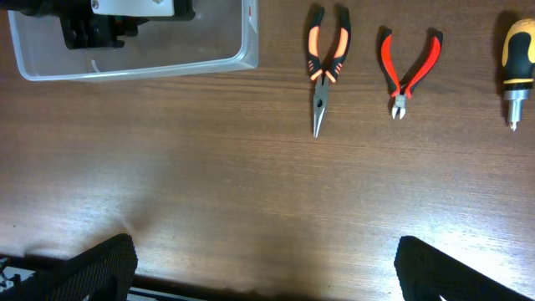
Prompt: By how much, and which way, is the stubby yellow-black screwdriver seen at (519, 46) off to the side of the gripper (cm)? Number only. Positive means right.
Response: 27.6

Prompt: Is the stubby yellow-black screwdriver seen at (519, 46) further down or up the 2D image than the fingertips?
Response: up

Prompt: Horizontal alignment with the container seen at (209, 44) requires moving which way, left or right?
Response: left

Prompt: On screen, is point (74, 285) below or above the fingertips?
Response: below

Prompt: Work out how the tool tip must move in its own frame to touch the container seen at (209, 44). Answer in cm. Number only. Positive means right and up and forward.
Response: [-8.4, 4.7, 35.4]

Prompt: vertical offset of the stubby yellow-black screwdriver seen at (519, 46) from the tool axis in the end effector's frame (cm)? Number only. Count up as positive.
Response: 5.2

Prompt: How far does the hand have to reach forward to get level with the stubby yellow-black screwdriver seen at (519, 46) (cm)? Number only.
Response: 24.5

